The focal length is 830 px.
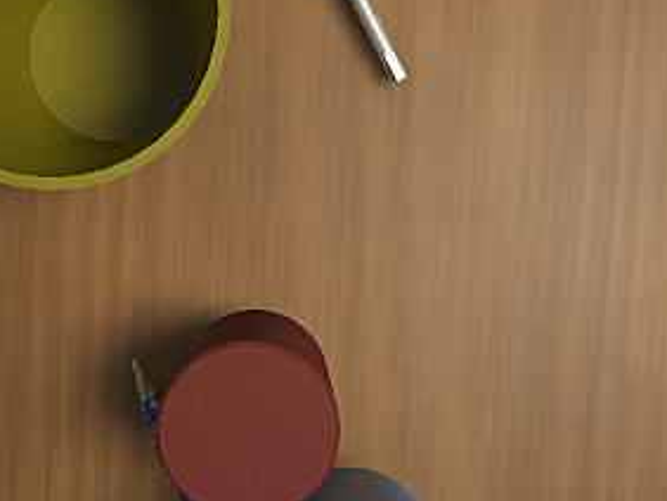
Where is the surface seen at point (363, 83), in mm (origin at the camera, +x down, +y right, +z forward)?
(-57, 10, 284)

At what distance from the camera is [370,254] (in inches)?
11.37

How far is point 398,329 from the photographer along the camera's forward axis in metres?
0.291

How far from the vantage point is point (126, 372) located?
286mm

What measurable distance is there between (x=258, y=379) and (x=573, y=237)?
0.130 metres

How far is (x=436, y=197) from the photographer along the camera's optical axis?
0.289 meters

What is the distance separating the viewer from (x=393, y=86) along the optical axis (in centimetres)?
28.5

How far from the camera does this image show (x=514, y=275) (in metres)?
0.292

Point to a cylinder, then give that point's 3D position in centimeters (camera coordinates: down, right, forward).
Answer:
(249, 417), at (4.6, -2.3, 22.7)

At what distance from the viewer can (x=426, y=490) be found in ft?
0.971

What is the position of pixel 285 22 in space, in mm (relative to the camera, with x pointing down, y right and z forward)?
(-77, -16, 281)

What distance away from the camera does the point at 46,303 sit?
283 mm
